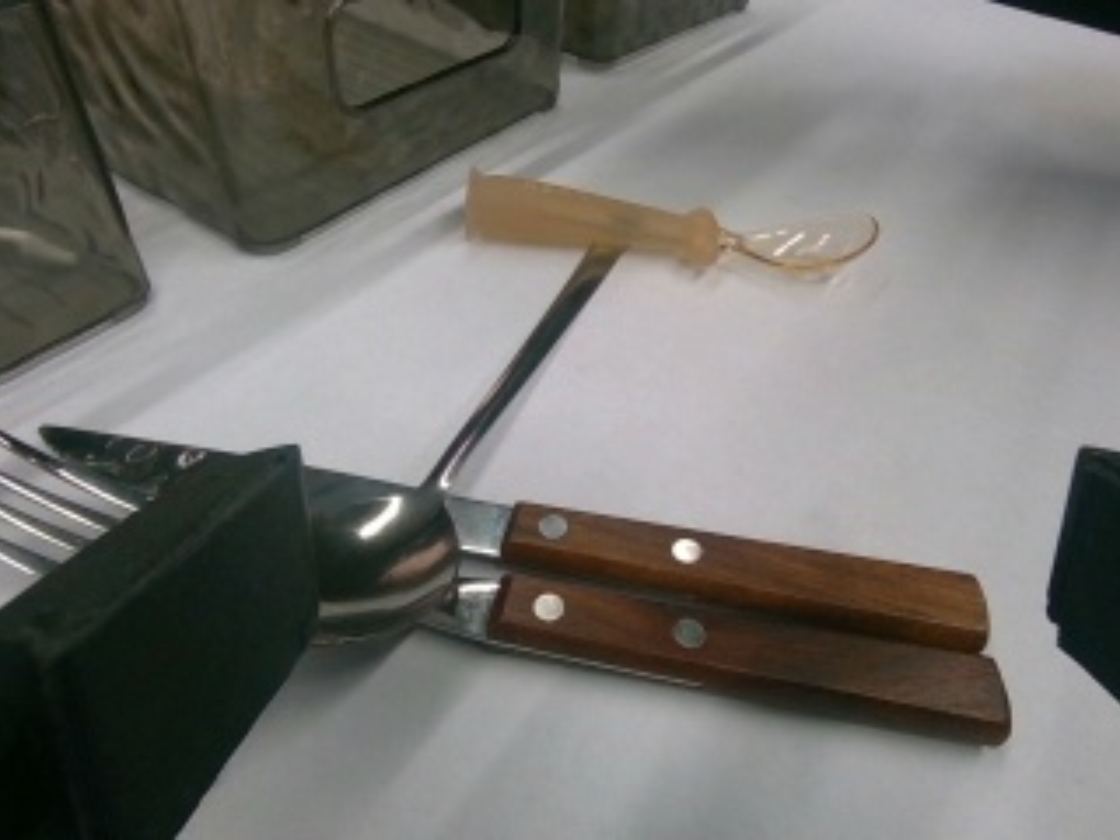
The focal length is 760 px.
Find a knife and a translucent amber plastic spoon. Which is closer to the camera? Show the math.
Knife: at (904, 603), depth: about 14.9 cm
Translucent amber plastic spoon: at (526, 211), depth: about 23.2 cm
Comparison: 14.9 < 23.2
Closer to the camera: knife
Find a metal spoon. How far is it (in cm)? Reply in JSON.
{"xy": [386, 537], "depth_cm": 13.3}
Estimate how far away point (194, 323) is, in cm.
19.8
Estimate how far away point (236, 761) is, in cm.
12.7
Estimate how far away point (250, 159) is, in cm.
20.1
